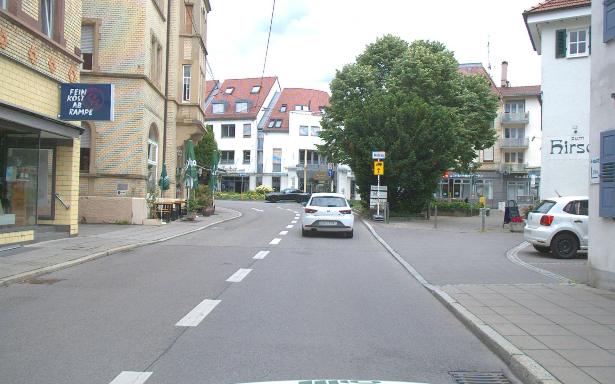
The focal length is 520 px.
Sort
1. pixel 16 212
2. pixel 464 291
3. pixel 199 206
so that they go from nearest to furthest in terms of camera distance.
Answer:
1. pixel 464 291
2. pixel 16 212
3. pixel 199 206

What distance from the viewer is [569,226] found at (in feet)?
41.2

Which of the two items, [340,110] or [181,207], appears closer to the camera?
[181,207]

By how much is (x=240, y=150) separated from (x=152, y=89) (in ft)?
146

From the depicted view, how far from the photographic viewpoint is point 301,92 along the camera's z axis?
70.5m

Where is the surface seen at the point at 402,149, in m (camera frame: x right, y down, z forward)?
(4.37, -1.83, 25.29)

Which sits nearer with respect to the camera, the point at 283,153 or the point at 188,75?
the point at 188,75

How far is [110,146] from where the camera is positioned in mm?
20287

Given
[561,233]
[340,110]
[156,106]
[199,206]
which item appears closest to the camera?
[561,233]

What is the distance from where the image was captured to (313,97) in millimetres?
70281

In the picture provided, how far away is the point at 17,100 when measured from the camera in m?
11.4

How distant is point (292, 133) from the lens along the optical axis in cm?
6432

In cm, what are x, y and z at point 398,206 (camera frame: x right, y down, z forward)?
(477, 94, 2863)

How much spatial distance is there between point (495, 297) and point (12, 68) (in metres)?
10.5

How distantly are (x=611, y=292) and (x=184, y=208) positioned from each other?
21.4 metres

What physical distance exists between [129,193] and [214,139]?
42.6 meters

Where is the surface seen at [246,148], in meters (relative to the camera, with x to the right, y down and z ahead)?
(-8.47, -4.87, 65.97)

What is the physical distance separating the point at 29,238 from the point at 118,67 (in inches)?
398

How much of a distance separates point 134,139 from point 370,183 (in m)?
11.7

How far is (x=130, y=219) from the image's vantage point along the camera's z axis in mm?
20218

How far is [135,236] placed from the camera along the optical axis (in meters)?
15.8

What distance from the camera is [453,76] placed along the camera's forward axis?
1496 inches

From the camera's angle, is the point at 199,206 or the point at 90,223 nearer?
the point at 90,223
